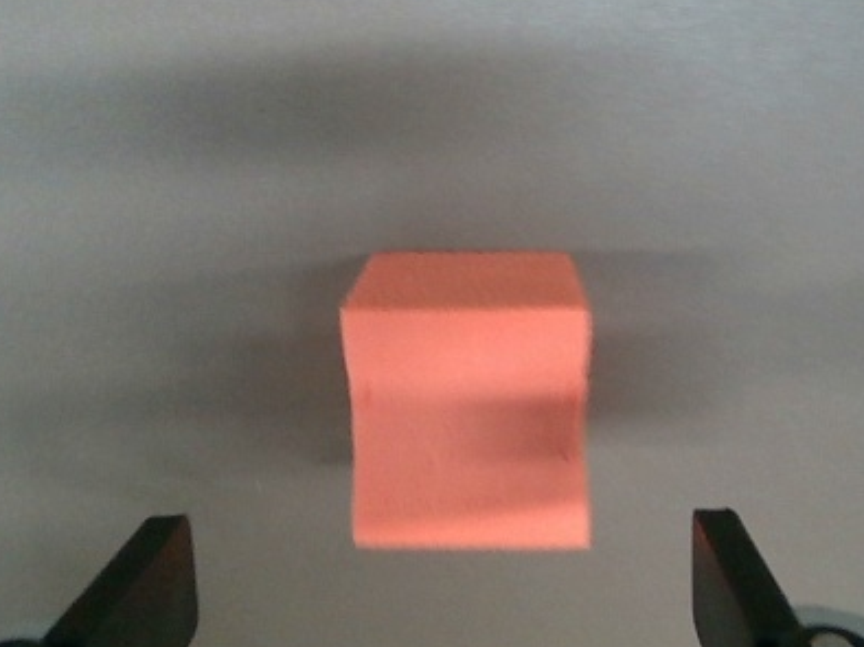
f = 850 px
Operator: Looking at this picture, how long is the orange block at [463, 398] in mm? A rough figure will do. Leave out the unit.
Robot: 81
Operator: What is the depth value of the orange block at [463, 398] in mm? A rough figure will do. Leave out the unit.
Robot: 204
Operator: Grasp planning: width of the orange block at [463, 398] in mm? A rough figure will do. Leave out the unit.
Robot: 57
